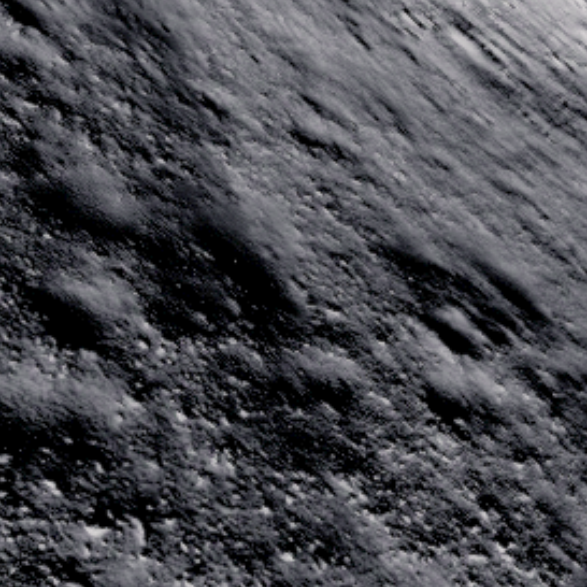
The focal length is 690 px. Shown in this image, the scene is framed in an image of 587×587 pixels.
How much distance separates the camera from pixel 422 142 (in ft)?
36.4

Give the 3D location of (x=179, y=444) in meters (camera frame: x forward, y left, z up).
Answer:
(5.24, 0.77, -1.04)

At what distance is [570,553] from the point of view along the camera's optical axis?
21.0 feet

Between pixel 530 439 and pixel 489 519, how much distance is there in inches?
51.9

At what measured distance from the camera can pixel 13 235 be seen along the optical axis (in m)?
5.71

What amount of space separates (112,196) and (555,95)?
44.5 ft

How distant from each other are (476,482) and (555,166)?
29.8 ft

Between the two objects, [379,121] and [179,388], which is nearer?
[179,388]

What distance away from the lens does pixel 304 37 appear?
11.5 metres

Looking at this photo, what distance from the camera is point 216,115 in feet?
28.0

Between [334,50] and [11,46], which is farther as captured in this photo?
[334,50]

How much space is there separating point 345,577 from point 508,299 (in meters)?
4.94

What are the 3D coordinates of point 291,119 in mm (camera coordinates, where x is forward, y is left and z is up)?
(9392, -12, 2449)

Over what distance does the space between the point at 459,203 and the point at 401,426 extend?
489cm

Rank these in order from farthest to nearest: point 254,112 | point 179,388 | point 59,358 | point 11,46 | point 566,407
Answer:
point 254,112
point 566,407
point 11,46
point 179,388
point 59,358

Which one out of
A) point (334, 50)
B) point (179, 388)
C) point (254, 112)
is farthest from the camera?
point (334, 50)

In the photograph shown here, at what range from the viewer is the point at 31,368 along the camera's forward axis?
5031mm

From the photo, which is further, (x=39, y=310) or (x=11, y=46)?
(x=11, y=46)

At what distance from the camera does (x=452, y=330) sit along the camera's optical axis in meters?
7.88

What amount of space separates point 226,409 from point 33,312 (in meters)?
1.60

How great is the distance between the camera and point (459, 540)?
5907 mm

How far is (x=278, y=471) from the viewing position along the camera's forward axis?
18.1ft

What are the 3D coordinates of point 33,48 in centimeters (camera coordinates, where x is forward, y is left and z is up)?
(736, 268, 261)
